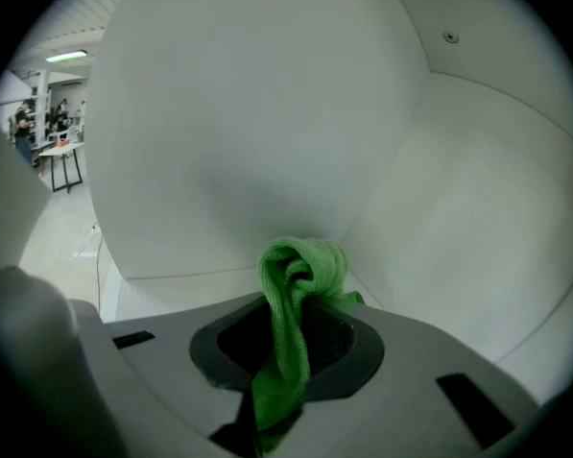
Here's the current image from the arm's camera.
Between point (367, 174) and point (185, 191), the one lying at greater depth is point (367, 174).
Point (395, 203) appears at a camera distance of 14.2cm.
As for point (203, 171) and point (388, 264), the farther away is point (388, 264).
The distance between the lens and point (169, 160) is 8.0cm.
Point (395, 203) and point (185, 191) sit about 20.9cm from each other.
